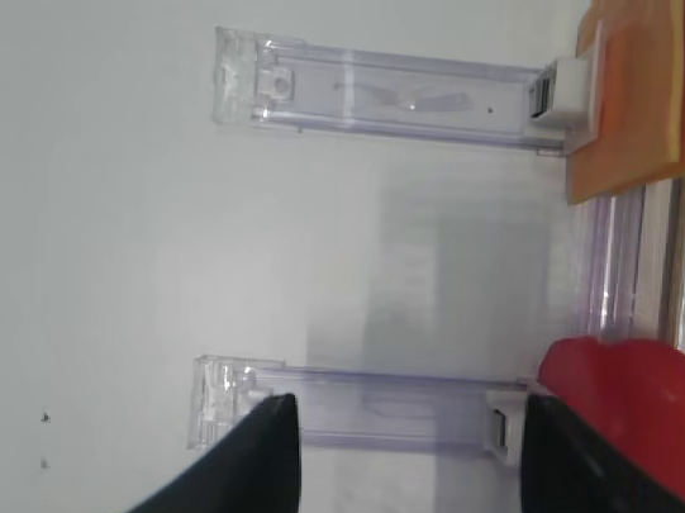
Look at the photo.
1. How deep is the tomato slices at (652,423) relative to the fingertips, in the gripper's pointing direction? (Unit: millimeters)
81 millimeters
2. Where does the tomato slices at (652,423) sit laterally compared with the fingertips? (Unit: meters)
Right by 0.086 meters
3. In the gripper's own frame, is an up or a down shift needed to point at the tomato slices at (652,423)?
Down
